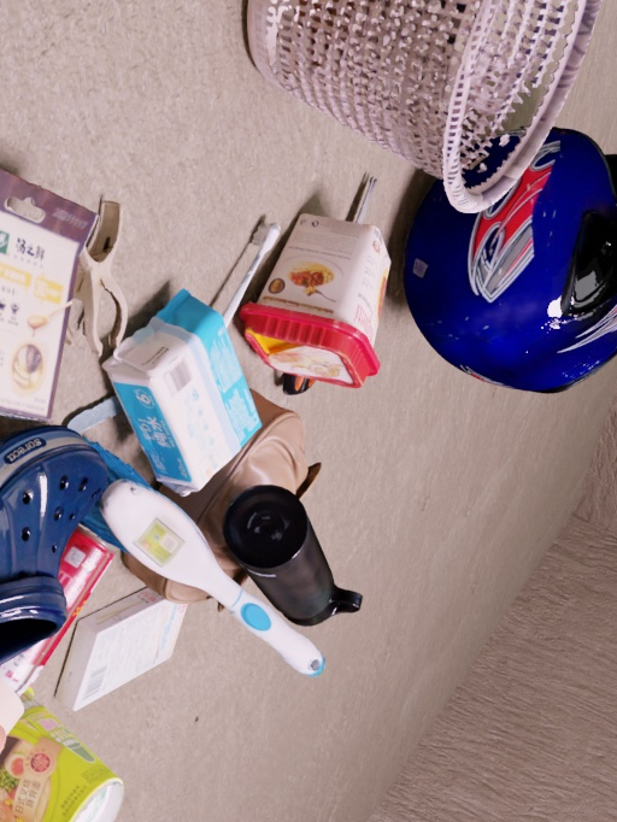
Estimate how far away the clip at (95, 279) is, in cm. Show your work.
Edges: (104, 198), (97, 359)
Physical span across the view ≈ 10.7 cm
Apparent span = √((104 − 97)² + (359 − 198)²) = 161 px
Focal length ≈ 1110 px
Distance = focal length × physical span ÷ apparent span = 1110 × 10.7 ÷ 161 = 73.8 cm
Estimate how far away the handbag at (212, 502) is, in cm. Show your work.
Edges: (292, 410), (159, 593)
Physical span across the view ≈ 20.7 cm
Apparent span = √((292 − 159)² + (593 − 410)²) = 226 px
Distance = focal length × physical span ÷ apparent span = 1110 × 20.7 ÷ 226 = 101.7 cm
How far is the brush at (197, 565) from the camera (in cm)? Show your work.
Edges: (102, 493), (325, 664)
Physical span across the view ≈ 22.7 cm
Apparent span = √((325 − 102)² + (664 − 493)²) = 281 px
Distance = focal length × physical span ÷ apparent span = 1110 × 22.7 ÷ 281 = 89.7 cm
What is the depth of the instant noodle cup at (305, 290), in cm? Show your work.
Edges: (316, 215), (316, 381)
Physical span across the view ≈ 14.8 cm
Apparent span = 381 − 215 = 166 px
Distance = focal length × physical span ÷ apparent span = 1110 × 14.8 ÷ 166 = 99.0 cm
